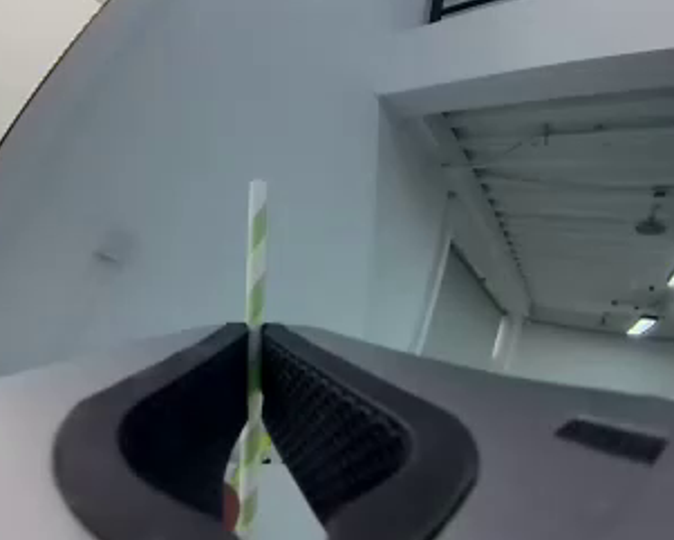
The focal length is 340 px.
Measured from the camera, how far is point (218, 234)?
3.279 feet

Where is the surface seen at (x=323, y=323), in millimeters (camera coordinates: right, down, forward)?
(-55, 234, 1528)

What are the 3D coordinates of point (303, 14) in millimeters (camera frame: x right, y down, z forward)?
(-89, -996, 1086)

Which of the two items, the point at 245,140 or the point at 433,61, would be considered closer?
the point at 245,140

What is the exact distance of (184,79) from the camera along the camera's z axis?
778 millimetres

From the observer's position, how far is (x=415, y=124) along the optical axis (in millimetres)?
1830

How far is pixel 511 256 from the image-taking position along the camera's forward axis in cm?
405.9

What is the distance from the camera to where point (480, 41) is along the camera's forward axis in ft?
4.445

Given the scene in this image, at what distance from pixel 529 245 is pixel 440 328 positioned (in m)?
1.350

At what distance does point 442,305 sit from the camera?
11.228 ft

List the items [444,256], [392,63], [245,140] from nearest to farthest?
1. [245,140]
2. [392,63]
3. [444,256]

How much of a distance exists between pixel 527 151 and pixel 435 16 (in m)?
1.061

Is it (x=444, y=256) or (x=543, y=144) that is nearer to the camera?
(x=543, y=144)

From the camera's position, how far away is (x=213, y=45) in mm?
822

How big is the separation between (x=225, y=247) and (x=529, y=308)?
631.4 cm

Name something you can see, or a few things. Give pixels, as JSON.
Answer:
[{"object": "straw", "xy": [258, 252]}]

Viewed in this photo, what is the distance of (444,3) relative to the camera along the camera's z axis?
1.787 metres

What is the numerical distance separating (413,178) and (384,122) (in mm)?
463
